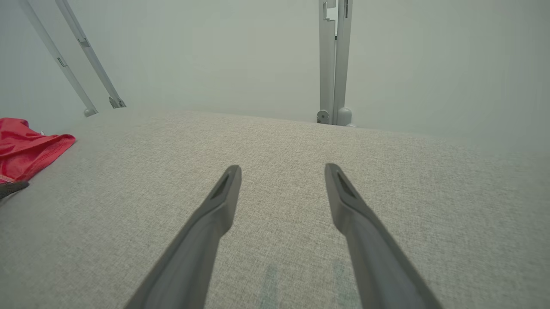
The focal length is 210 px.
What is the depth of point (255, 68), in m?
0.630
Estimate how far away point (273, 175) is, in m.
0.233
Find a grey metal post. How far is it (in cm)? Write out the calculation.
Pixel: (334, 64)
Edge pixels: (319, 62), (347, 62)
Span in the image = 347 - 319 = 28 px
Actual span ~ 7.1 cm
Depth = focal length * actual span / span in the image = 210 * 7.1 / 28 = 53.2 cm
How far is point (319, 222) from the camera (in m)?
0.181
